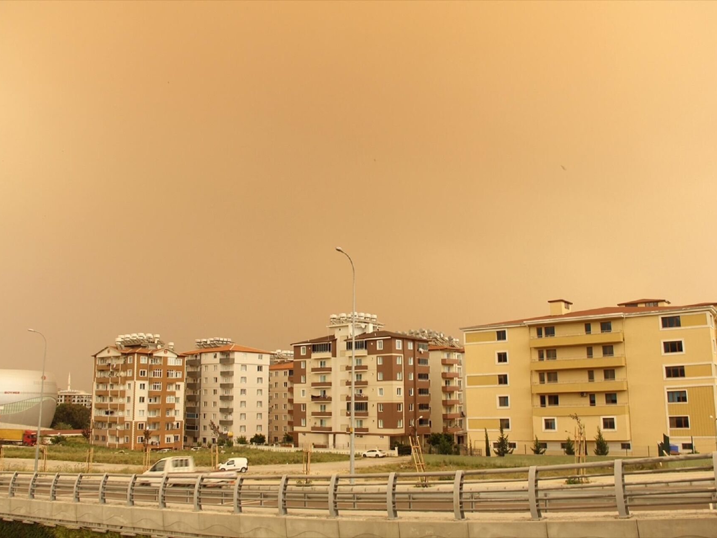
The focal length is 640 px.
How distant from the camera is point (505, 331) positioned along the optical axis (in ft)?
224

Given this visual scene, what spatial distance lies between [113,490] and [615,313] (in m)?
50.3

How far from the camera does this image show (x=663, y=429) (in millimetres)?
56852

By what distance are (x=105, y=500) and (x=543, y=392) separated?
159 feet

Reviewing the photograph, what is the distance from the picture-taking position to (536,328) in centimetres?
6595

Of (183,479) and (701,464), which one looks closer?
(183,479)

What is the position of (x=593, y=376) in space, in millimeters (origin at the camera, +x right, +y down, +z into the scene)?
(22718, 10392, 61603)

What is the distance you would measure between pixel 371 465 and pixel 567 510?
51.2m

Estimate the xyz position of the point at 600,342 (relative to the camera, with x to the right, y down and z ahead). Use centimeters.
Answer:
(2319, 701, 6112)

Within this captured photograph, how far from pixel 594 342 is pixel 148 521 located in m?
50.4

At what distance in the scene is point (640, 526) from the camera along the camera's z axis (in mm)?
11560

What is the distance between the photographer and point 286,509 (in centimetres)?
1753

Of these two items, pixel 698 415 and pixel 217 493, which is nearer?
pixel 217 493

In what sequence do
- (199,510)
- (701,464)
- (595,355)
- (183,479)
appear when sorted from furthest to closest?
(595,355) > (701,464) > (183,479) > (199,510)

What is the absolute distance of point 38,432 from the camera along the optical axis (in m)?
47.4

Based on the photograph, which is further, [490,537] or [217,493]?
[217,493]

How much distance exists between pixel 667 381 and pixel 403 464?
83.3 ft

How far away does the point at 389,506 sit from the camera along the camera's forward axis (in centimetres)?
1496

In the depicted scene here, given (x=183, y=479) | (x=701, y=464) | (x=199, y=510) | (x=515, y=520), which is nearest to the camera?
(x=515, y=520)

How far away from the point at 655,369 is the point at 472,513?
49.1 metres

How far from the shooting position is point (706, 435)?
54.5 meters

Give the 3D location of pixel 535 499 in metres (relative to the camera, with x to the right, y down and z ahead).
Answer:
(3.55, 4.63, 12.85)

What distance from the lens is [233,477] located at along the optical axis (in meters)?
29.4
